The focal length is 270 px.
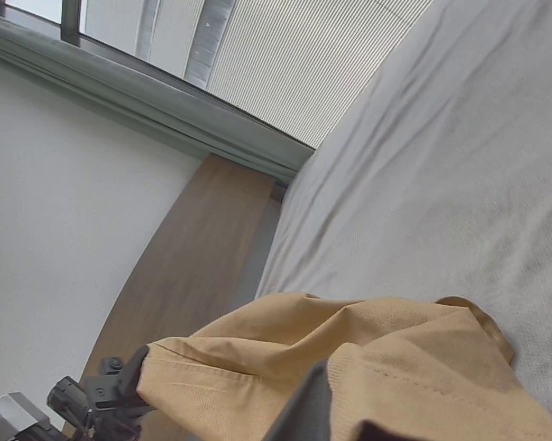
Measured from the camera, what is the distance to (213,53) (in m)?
1.218

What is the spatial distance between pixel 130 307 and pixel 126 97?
102.4cm

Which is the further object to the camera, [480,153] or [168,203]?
[168,203]

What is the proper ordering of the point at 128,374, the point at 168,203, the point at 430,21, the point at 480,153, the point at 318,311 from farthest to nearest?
1. the point at 168,203
2. the point at 430,21
3. the point at 128,374
4. the point at 480,153
5. the point at 318,311

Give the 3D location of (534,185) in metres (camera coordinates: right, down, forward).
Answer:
(0.215, -0.030, 0.164)

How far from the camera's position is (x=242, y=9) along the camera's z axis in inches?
40.42

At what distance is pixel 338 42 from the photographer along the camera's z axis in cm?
101.3

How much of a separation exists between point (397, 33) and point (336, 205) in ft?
2.757

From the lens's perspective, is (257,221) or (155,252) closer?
(155,252)

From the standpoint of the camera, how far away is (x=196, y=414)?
17.1cm

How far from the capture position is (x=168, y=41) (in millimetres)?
1226

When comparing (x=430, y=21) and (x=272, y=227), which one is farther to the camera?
(x=272, y=227)

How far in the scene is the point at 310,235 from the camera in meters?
0.735

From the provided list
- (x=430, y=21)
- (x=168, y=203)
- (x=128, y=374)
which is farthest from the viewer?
(x=168, y=203)

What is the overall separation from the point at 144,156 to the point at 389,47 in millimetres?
1314

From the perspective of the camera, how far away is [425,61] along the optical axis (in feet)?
1.649

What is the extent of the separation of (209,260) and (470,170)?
105.7 centimetres

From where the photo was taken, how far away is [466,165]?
0.263 meters

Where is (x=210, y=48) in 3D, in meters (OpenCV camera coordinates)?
(-0.347, -0.817, 1.203)

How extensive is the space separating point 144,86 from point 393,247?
140.0cm

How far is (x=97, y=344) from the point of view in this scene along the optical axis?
850 millimetres

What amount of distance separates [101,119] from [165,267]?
1019 mm

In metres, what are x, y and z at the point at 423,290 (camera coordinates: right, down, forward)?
(0.155, 0.077, 0.259)
